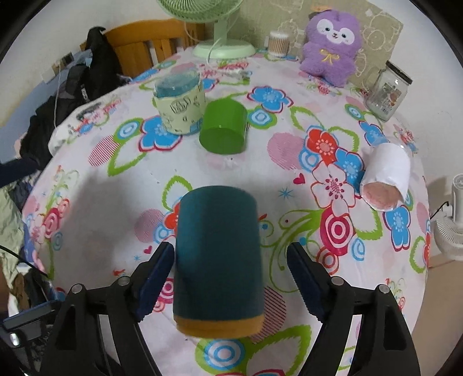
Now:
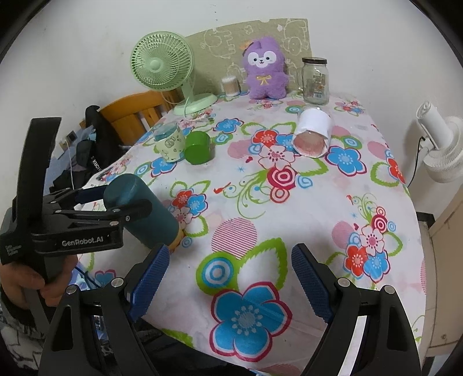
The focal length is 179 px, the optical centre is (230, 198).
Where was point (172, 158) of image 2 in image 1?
[176, 129]
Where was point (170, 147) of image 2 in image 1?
[178, 112]
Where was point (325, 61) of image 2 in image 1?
[410, 81]
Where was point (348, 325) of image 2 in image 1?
on the gripper
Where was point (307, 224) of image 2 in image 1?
hidden
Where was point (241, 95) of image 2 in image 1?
[288, 59]
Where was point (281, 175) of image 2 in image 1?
[335, 227]
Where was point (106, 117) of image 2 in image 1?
[109, 41]
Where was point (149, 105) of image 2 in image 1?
[164, 35]
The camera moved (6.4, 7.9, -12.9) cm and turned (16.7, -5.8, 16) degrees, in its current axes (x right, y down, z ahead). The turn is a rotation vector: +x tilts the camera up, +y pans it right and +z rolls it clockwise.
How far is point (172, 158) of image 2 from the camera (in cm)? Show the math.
Match in image 1: (176, 129)
Lens distortion: too large to triangulate
Estimated depth: about 36.0 cm
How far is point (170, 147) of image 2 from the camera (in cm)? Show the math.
Match in image 1: (178, 112)
Lens distortion: too large to triangulate
Estimated depth: about 33.8 cm
